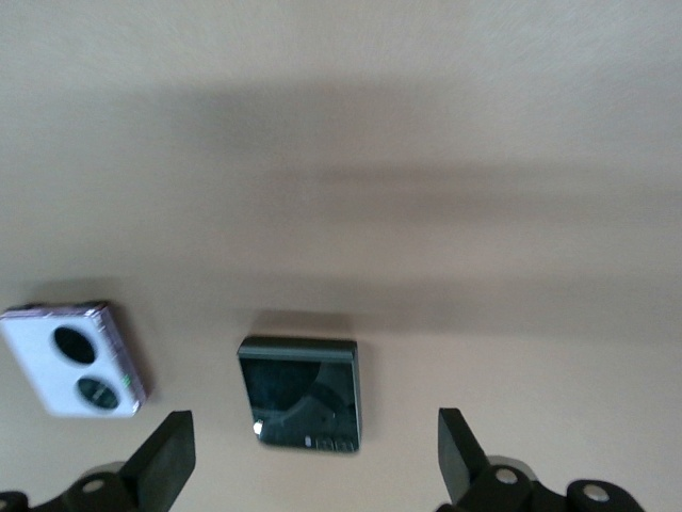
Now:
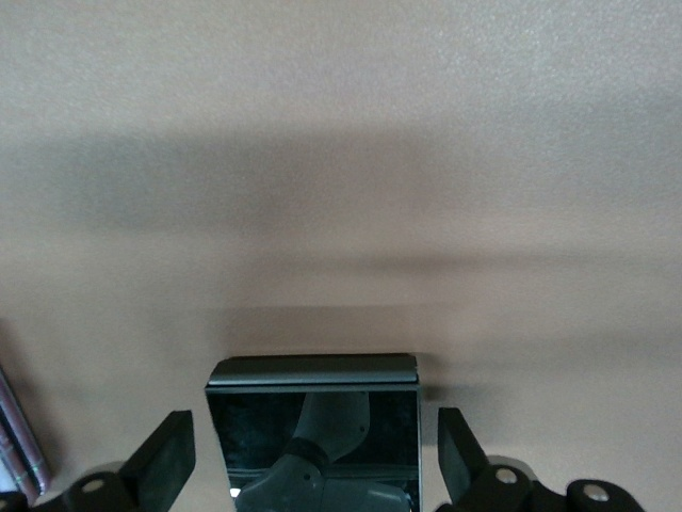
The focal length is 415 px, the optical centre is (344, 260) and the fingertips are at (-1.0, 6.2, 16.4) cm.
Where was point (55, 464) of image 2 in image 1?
[149, 388]
